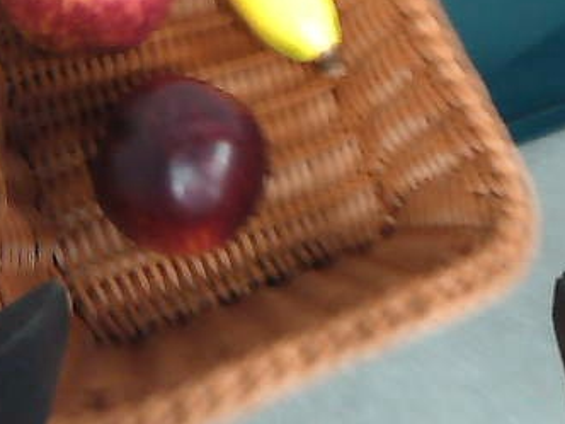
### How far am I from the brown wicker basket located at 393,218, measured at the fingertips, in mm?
200

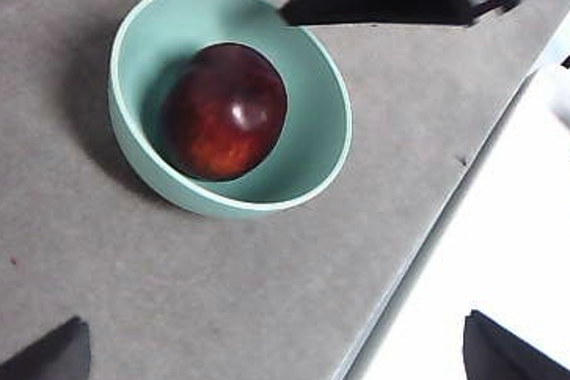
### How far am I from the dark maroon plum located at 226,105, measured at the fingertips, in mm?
215

